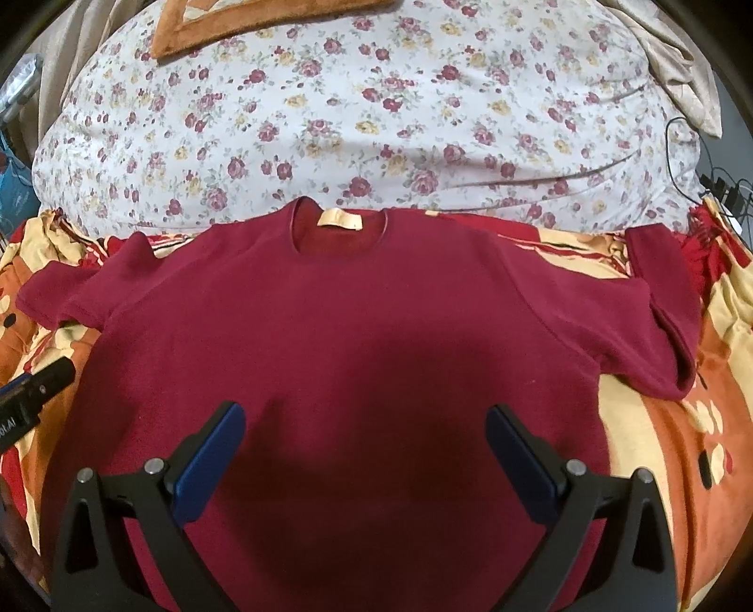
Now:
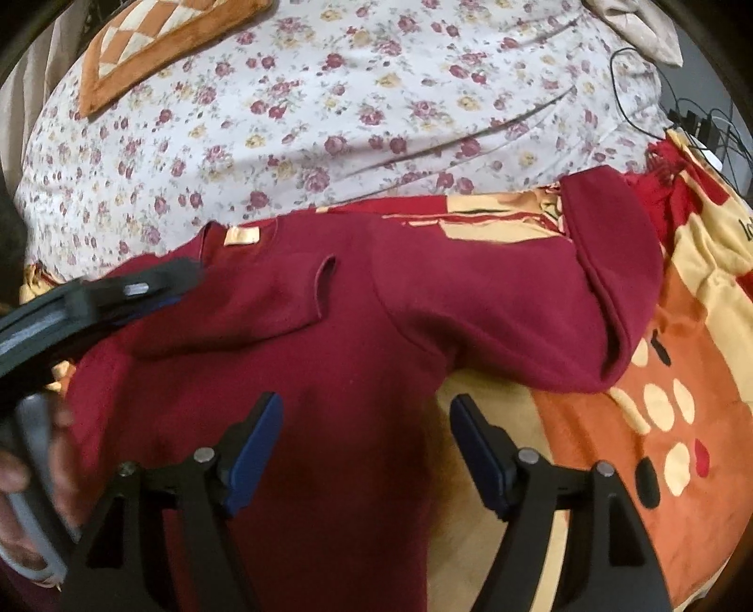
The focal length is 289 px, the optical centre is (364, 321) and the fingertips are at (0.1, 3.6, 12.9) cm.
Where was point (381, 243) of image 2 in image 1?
[509, 260]
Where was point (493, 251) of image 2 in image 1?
[597, 284]
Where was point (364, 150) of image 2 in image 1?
[477, 166]
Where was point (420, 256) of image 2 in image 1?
[546, 277]
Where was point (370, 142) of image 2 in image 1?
[485, 160]
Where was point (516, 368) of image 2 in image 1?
[632, 378]
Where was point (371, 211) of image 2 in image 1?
[477, 226]
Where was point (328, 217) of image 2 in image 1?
[442, 221]
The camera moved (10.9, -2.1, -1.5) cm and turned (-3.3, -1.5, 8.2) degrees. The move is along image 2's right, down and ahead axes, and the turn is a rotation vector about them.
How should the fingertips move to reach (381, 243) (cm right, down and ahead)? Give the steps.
Same point in image 1: (509, 260)
Lens distortion: too large to triangulate
Depth by eye ≈ 23.5 cm
Right of the camera ≈ 1.5 cm
Down from the camera ≈ -6.5 cm
Offset = (right, down, depth) - fingertips = (1.5, -6.5, 23.5) - (0.1, 3.6, 12.9) = (1.4, -10.1, 10.6) cm
Is that point where the fingertips would close? no
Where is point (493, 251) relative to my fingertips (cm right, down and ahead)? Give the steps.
Same point in image 1: (597, 284)
Lens distortion: too large to triangulate
Depth by eye ≈ 20.7 cm
Right of the camera ≈ 10.3 cm
Down from the camera ≈ -5.5 cm
Offset = (right, down, depth) - fingertips = (10.3, -5.5, 20.7) - (0.1, 3.6, 12.9) = (10.2, -9.1, 7.8) cm
Is that point where the fingertips would close? no
